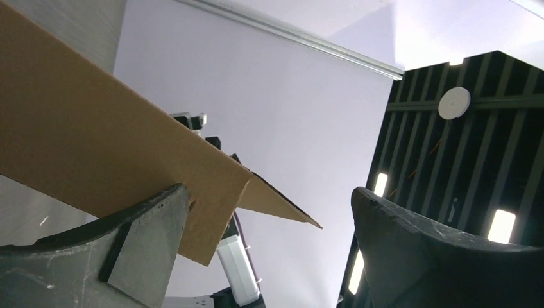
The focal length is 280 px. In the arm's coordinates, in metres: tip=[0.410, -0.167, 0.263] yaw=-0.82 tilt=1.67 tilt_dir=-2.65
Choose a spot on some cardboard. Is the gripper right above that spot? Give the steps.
Cardboard: pixel (95, 147)
Where the gripper would land: (241, 185)
Gap right in the image: about -0.004 m
Gap up in the image: about -0.011 m, after correcting for the viewing angle (in raw pixels, the point is above the landing spot)
Image right, in the arm's axes = (cos(yaw), sin(yaw)) = (cos(-0.82), sin(-0.82)) = (0.682, -0.731)
Image up, in the arm's axes = (-sin(yaw), cos(yaw)) = (0.731, 0.682)
Move = gap right * image right + gap up * image up = -0.004 * (0.682, -0.731) + (-0.011) * (0.731, 0.682) = (-0.011, -0.005) m
Goal = tip + move = (0.410, -0.167) + (-0.011, -0.005) = (0.399, -0.172) m
Length of the move = sqrt((-0.011)^2 + (-0.005)^2) = 0.012 m
Lined up (within 0.02 m)? 0.012 < 0.02, so yes
